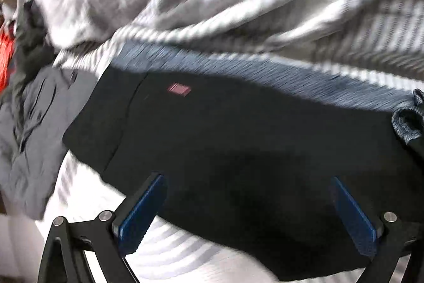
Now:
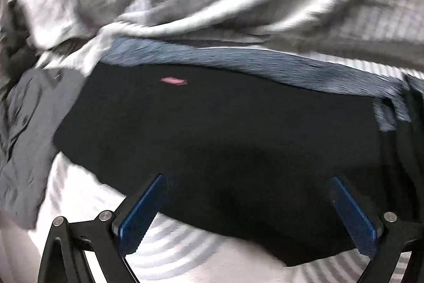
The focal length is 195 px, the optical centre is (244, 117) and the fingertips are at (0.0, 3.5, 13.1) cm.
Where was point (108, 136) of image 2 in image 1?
[114, 139]
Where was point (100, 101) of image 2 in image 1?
[108, 104]
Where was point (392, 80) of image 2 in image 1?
[407, 94]
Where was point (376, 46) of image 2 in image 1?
[391, 57]
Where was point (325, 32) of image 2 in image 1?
[338, 41]
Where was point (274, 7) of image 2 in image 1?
[285, 14]
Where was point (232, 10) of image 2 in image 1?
[238, 18]
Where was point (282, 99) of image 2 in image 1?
[290, 112]
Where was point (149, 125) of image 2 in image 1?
[153, 131]
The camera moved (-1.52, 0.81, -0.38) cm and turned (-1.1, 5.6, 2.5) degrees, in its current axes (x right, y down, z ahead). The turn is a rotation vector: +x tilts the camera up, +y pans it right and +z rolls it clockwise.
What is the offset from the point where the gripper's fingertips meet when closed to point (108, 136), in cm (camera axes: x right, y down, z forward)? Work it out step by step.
Match in image 1: (114, 139)
Lens distortion: too large to triangulate
Estimated depth ~ 19.5 cm
Right of the camera ~ -16.7 cm
Down from the camera ~ 2.3 cm
From the fingertips = (right, down, depth) - fingertips = (-16.7, 2.3, 19.5) - (0.0, 3.5, 13.1) = (-16.7, -1.2, 6.4) cm
Between the fingers? no
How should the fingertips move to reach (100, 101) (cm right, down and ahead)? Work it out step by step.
Match in image 1: (108, 104)
Lens distortion: too large to triangulate
Estimated depth ~ 21.2 cm
Right of the camera ~ -19.6 cm
Down from the camera ~ -2.1 cm
From the fingertips = (right, down, depth) - fingertips = (-19.6, -2.1, 21.2) - (0.0, 3.5, 13.1) = (-19.6, -5.6, 8.1) cm
Between the fingers? no
